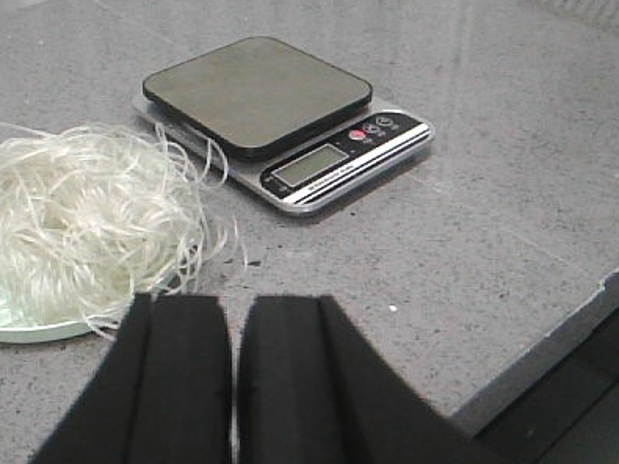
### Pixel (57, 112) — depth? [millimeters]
621 mm.

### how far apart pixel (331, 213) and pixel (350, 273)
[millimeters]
59 mm.

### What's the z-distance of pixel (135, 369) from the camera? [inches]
3.7 in.

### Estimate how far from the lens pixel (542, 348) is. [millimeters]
438 mm.

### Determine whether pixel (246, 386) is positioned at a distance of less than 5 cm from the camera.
Nope.

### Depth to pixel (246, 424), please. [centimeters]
9.4 cm.

